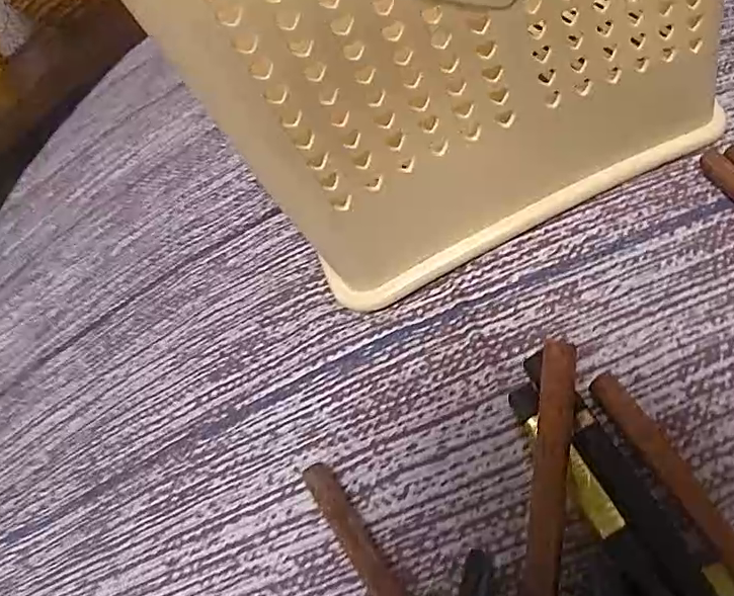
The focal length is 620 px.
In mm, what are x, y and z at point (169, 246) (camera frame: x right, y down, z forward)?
(-80, -22, 240)

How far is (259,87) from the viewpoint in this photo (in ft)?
0.397

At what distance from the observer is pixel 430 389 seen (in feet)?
0.504

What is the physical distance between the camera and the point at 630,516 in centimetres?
11.0

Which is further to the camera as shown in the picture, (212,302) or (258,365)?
(212,302)

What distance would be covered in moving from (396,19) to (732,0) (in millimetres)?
178

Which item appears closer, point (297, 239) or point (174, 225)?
point (297, 239)

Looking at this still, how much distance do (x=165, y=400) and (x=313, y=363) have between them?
2.19 inches

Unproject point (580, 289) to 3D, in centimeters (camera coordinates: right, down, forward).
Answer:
(5.4, -0.3, 15.2)

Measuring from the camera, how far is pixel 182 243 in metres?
0.238

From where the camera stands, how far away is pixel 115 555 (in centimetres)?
16.8

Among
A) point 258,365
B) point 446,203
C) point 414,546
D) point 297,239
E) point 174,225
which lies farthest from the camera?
point 174,225

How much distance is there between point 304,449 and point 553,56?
0.378 feet

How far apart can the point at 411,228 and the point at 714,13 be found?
0.326 ft

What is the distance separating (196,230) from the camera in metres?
0.239

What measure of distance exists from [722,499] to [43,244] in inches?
12.91

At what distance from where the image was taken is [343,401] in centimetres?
16.3

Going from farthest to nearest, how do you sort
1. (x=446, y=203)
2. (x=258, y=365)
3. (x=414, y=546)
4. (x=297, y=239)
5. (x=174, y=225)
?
(x=174, y=225) > (x=297, y=239) > (x=258, y=365) > (x=446, y=203) > (x=414, y=546)

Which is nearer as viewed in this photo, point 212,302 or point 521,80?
point 521,80

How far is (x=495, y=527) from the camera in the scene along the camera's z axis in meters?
0.126

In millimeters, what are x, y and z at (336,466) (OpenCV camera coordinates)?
(-8, 42, 152)

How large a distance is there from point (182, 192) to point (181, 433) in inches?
4.69

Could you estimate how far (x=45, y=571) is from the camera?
17.9cm
